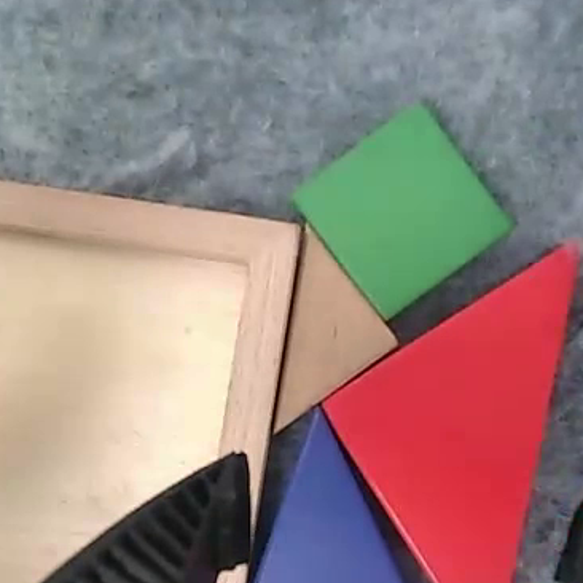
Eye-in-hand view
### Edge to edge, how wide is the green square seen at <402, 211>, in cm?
About 3.6 cm across.

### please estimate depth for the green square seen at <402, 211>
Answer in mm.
Depth: 161 mm.

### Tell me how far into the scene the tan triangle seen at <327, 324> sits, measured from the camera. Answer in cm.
The tan triangle seen at <327, 324> sits about 16.5 cm away.

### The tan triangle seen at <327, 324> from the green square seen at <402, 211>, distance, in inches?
They're about 1.2 in apart.

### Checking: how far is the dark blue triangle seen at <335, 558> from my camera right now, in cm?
It's about 15.9 cm away.

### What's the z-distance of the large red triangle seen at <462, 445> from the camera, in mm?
158 mm or so.

